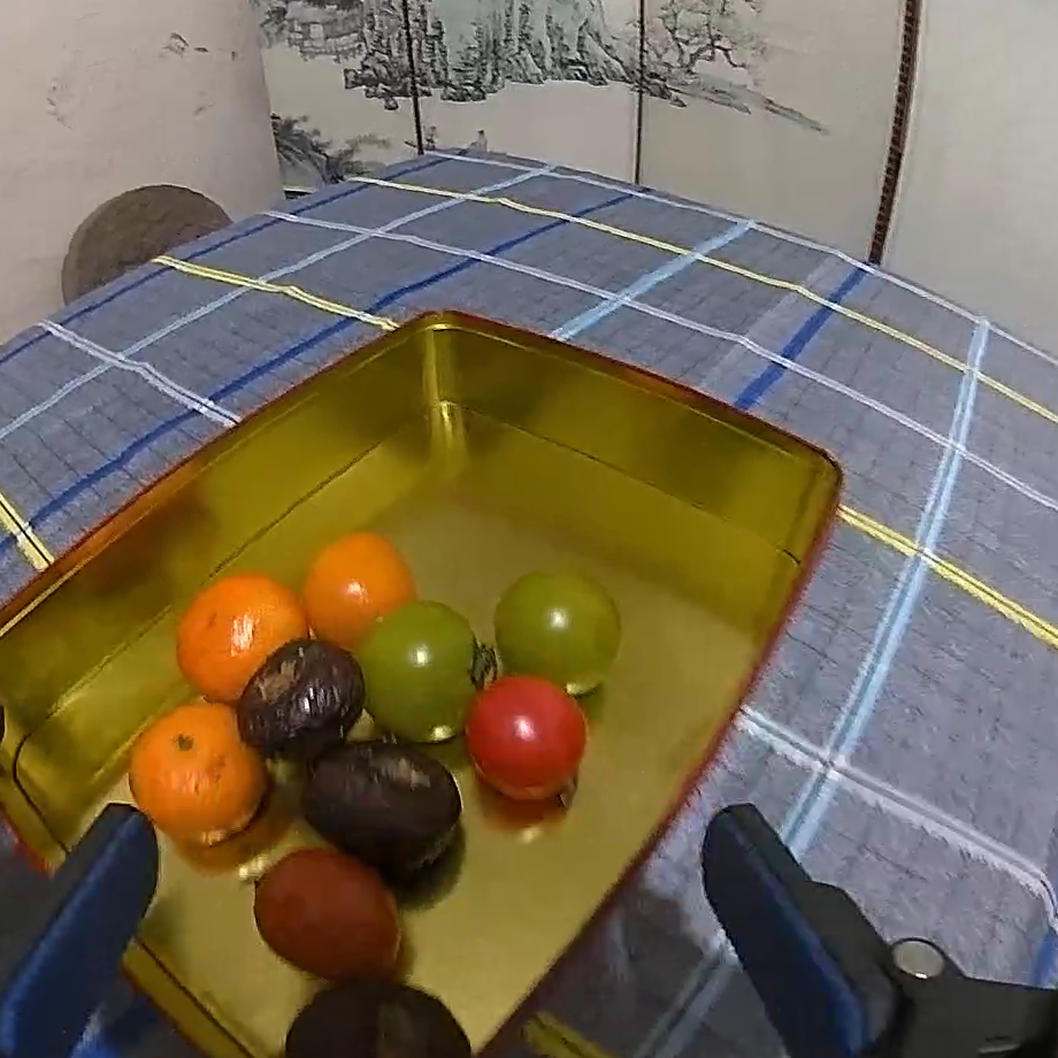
Prompt: Before the grasp: does the round red tomato near (526, 736) fit within a 2 cm grip aperture?
Response: No.

Prompt: From the camera's point of view, which is nearer: the green tomato near (421, 669) or the rectangular gold metal tin?
Response: green tomato

Prompt: Which is further into the scene, the darker red fruit or the round red tomato near (526, 736)?
Response: round red tomato

